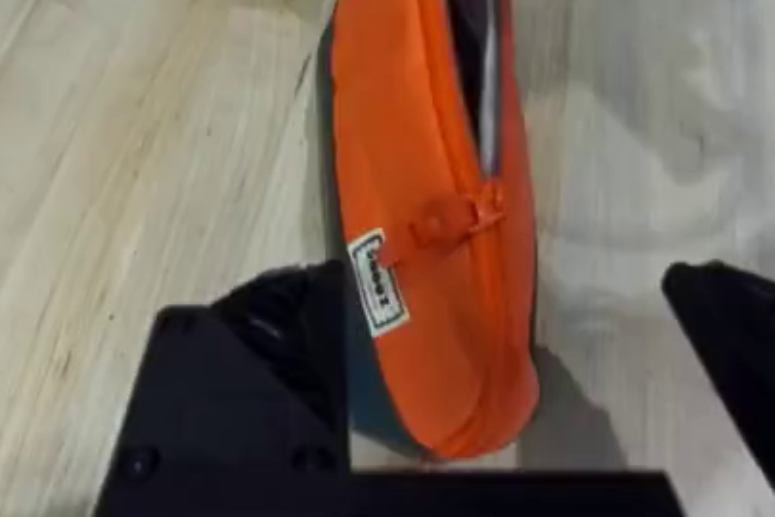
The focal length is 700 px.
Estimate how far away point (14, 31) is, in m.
0.337
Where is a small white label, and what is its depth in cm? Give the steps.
Pixel: (383, 303)
Edges: (362, 235), (391, 330)
Apparent size = sqrt((391 - 362)^2 + (330 - 235)^2) = 99 px
Real size: about 3.7 cm
Depth = focal length * real size / apparent size = 700 * 3.7 / 99 = 26.2 cm
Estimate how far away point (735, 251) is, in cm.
33.8
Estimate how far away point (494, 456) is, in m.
0.280
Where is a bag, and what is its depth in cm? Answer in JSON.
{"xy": [425, 161], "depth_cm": 23.5}
